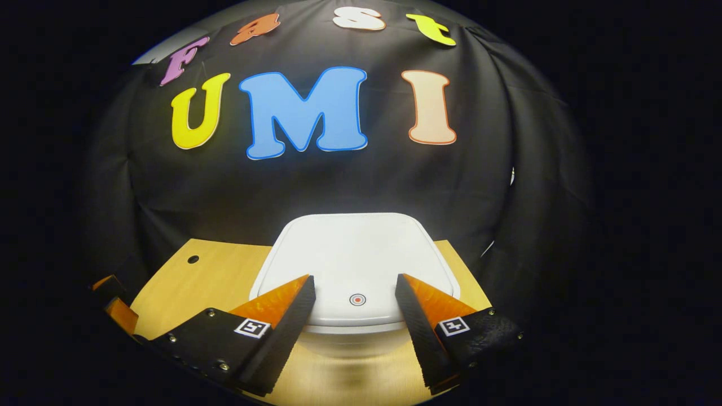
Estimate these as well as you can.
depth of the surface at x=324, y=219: 27.9 cm
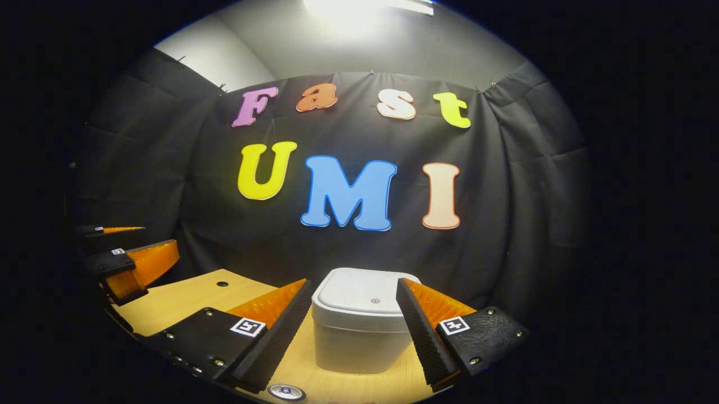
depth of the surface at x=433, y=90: 70.7 cm
